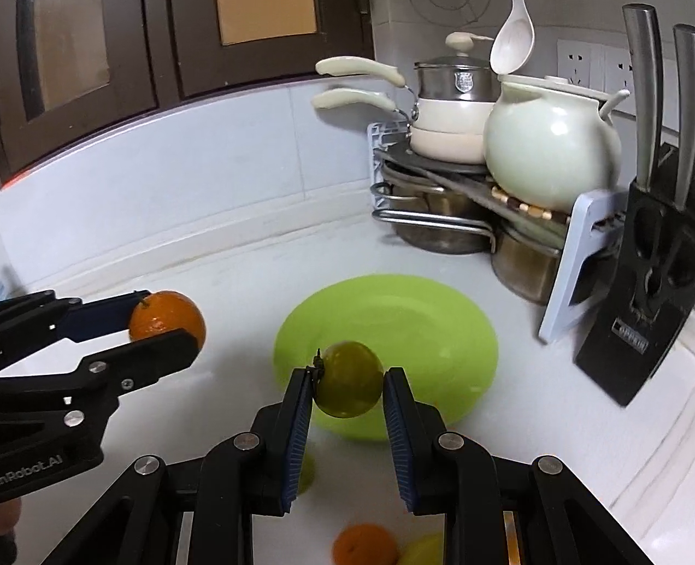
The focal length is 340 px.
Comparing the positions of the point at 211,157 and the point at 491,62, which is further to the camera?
the point at 211,157

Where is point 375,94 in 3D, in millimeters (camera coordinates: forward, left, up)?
(442, -41, 277)

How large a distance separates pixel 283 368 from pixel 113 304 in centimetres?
19.0

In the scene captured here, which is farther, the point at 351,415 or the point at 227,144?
the point at 227,144

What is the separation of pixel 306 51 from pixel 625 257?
22.45 inches

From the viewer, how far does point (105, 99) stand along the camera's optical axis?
40.0 centimetres

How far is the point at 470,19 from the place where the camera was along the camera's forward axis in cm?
38.0

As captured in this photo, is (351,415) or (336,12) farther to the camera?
(336,12)

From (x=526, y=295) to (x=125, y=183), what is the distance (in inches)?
23.93

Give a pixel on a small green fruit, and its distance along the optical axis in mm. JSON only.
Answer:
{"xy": [349, 387], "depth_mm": 115}

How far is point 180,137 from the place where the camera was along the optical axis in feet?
1.452

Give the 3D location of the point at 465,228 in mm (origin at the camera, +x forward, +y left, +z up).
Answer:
(408, -150, 69)

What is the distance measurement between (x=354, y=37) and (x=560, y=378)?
626 mm

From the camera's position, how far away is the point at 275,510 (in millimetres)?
64

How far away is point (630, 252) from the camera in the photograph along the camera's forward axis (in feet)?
0.674

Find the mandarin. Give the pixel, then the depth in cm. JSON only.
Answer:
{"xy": [168, 321], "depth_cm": 13.7}

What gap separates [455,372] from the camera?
297 millimetres

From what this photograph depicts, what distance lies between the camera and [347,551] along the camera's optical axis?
157 millimetres

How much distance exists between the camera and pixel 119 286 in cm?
49.2

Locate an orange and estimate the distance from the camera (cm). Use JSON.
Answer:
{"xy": [365, 551], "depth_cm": 15.5}
